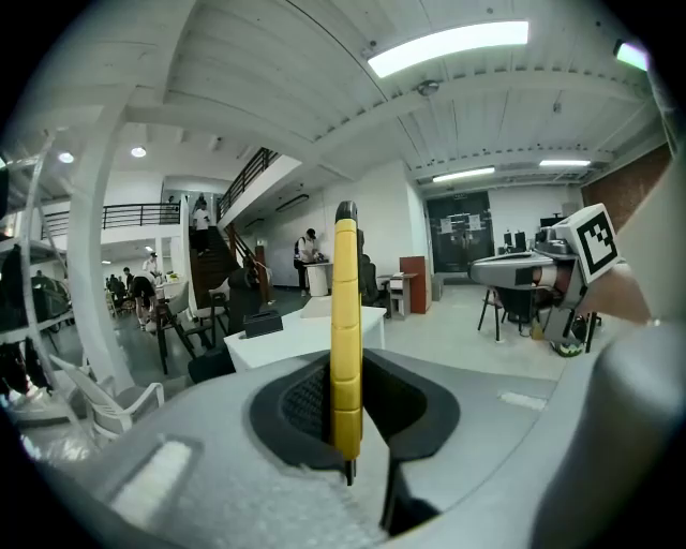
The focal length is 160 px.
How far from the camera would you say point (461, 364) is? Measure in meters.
1.23 m or so.

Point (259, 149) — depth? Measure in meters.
Approximately 3.07 m.

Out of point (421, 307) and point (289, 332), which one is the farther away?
Point (421, 307), by depth.

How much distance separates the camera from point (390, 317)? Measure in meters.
Point (390, 317) sits about 2.61 m away.

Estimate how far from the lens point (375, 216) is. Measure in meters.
That's 2.95 m.

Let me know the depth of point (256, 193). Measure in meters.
I'd estimate 3.00 m.

